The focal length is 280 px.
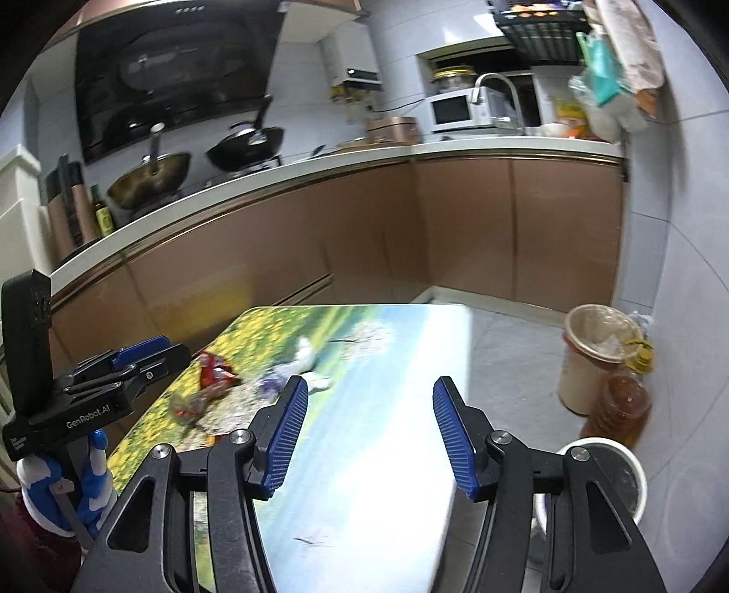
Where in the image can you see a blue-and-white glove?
(91,478)

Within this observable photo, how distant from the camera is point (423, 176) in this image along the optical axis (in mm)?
1146

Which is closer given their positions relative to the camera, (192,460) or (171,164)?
(192,460)

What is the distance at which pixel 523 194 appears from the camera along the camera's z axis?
89.4 cm

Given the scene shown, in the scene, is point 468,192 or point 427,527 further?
point 468,192

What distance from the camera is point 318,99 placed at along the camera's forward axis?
1.27 metres

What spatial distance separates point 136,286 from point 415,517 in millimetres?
701

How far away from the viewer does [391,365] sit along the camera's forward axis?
17.24 inches

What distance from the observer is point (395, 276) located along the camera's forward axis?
47.44 inches

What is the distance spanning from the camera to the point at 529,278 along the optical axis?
1050 mm

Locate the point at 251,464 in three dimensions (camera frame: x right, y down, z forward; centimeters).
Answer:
(-3.5, 4.5, 6.9)

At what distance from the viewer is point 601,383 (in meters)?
0.56

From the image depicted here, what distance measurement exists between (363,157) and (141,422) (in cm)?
103.4

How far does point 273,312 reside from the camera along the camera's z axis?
690 millimetres

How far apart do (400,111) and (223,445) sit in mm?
1987

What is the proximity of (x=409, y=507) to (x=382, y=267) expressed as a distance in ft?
3.20

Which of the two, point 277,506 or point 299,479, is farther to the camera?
point 299,479

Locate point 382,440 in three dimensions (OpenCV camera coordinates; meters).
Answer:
(0.015, 0.159, 0.321)
